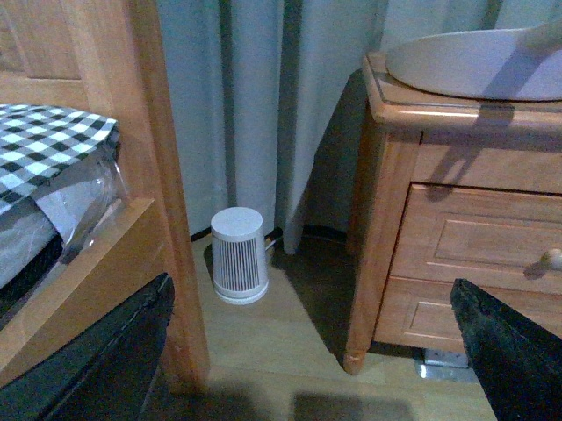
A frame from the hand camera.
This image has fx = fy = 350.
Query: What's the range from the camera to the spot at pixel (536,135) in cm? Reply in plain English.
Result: It's roughly 35.9 centimeters from the lens.
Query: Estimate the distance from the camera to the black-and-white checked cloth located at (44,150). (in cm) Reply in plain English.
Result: Approximately 27.3 centimeters.
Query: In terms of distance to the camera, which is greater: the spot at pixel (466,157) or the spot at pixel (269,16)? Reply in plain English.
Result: the spot at pixel (269,16)
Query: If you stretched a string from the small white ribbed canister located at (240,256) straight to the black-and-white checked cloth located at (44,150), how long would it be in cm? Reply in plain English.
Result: Estimated: 52.4 centimeters.
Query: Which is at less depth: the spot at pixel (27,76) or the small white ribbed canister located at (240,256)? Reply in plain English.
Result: The spot at pixel (27,76) is in front.
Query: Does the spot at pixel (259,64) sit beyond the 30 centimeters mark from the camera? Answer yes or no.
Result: Yes
